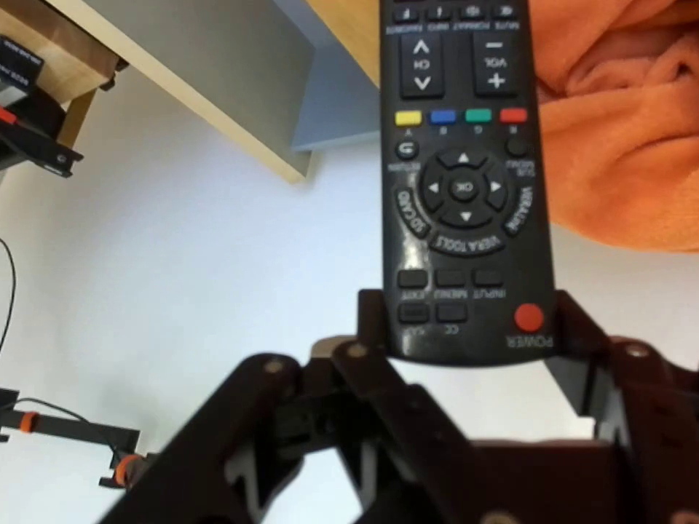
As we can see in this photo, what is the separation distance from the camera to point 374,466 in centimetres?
10.3

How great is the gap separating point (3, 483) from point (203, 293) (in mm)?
439

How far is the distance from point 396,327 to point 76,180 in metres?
0.996

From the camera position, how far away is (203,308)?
28.65 inches

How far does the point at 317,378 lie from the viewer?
4.75 inches

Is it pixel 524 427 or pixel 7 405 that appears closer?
pixel 524 427

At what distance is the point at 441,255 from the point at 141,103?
95.0 cm

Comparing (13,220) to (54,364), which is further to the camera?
(13,220)

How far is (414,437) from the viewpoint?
8.8 cm

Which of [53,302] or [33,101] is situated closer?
[33,101]

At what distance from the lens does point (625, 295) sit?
1.557 ft

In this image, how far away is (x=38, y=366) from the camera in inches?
33.76

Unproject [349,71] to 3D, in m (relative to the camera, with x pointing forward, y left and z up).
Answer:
(0.653, -0.001, 0.232)

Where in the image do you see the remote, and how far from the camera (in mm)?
[464,183], 152 mm

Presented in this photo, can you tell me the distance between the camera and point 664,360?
4.69 inches

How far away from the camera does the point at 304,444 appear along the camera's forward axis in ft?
0.388

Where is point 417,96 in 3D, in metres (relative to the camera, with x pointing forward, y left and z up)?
(0.162, -0.021, 0.050)

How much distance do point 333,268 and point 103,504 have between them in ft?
1.435
